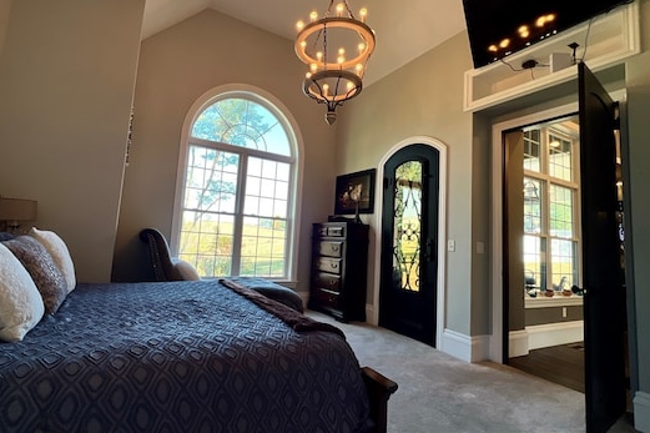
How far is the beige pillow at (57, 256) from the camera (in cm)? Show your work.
Edges: (33, 227), (73, 289)
Physical span ≈ 42.8 cm
Apparent span = √((73 - 33)² + (289 - 227)²) = 74 px
Focal length ≈ 340 px
Depth = focal length · physical span / apparent span = 340 · 42.8 / 74 = 196.6 cm
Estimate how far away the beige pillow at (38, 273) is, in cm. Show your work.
Edges: (14, 236), (59, 308)
Physical span ≈ 36.1 cm
Apparent span = √((59 - 14)² + (308 - 236)²) = 85 px
Depth = focal length · physical span / apparent span = 340 · 36.1 / 85 = 144.4 cm
